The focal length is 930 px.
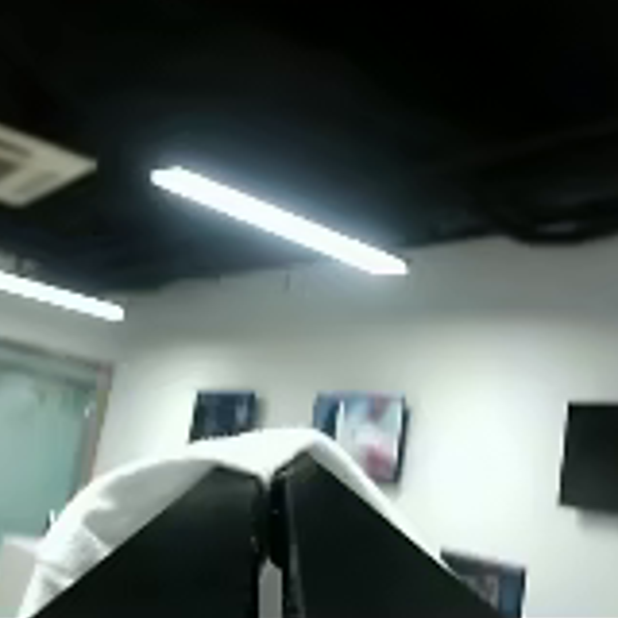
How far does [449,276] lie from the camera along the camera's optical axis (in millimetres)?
4676

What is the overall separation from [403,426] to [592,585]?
120.7 centimetres

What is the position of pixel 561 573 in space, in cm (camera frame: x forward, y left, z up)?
(378.1, -101.5, -106.6)

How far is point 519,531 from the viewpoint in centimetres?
397.0

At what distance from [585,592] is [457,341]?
4.301 ft

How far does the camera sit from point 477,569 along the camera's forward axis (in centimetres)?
328.4

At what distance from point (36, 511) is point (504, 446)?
3.576m

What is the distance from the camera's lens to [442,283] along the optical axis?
469.7 centimetres

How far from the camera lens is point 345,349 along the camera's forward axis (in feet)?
16.540

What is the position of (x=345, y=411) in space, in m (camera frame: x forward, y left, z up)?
(4.829, -0.190, -0.532)

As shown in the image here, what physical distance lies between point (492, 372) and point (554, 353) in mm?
319

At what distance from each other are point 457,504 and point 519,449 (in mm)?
392

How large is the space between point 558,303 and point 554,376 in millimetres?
337

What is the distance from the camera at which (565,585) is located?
3.758 meters

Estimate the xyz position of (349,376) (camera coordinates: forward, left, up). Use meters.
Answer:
(4.958, -0.215, -0.361)

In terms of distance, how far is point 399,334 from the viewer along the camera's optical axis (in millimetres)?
4789

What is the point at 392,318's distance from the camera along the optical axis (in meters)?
4.869

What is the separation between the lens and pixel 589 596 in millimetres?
3672
